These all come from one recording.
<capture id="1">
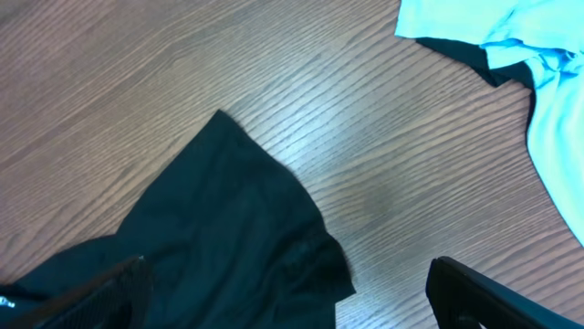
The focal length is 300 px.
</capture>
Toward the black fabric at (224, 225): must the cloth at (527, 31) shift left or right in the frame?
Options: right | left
left

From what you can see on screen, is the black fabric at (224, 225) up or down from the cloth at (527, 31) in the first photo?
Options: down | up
down

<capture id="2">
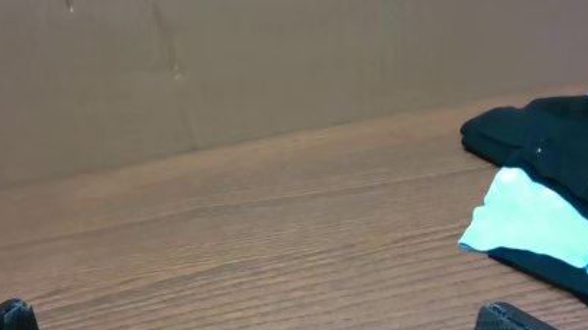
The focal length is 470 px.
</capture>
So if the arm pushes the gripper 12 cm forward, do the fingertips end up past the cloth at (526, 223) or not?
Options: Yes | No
No

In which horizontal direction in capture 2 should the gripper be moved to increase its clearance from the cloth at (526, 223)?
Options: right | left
left

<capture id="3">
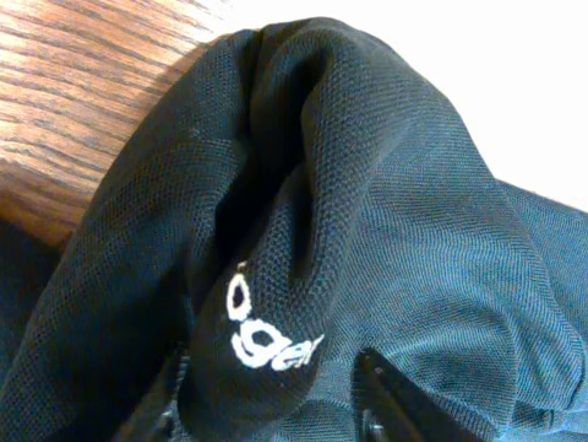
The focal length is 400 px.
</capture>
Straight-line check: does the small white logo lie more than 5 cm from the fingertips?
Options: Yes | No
No

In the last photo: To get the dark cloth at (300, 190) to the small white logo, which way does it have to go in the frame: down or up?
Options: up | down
down

